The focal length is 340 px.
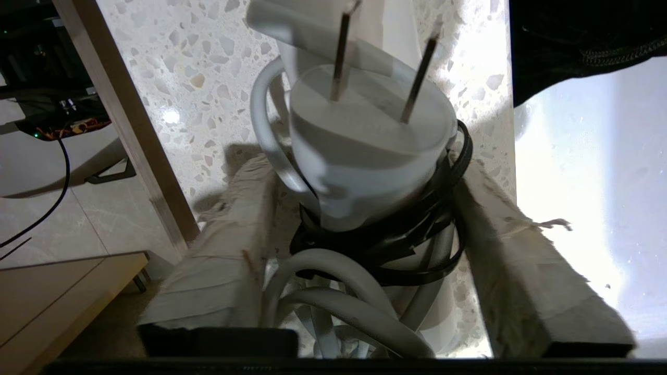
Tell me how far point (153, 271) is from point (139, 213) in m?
0.182

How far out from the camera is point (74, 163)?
2.240 feet

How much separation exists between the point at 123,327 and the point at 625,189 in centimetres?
101.0

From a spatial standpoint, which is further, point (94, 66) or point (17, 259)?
point (17, 259)

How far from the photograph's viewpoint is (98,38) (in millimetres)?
466

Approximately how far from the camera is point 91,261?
36.56 inches

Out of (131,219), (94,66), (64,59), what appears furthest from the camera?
(131,219)

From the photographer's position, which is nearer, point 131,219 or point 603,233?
point 603,233

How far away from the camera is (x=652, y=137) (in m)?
0.245

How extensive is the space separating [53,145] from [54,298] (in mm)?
402

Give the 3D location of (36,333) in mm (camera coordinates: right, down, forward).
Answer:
(-647, 312, 727)

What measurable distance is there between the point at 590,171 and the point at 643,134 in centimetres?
4.3

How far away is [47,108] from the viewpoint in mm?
706

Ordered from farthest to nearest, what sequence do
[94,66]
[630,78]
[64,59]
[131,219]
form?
[131,219] > [64,59] > [94,66] > [630,78]

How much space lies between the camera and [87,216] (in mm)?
884

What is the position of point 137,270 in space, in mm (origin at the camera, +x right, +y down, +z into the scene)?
(-534, 220, 908)

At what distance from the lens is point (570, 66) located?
203 mm

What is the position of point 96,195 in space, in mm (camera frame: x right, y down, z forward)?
(-613, 16, 863)

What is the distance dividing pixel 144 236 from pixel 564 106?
3.220 ft

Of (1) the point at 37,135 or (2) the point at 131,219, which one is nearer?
(1) the point at 37,135

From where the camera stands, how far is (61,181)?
0.701 metres

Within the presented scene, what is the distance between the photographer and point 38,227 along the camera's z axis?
88.8 centimetres

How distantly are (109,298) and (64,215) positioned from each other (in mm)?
255
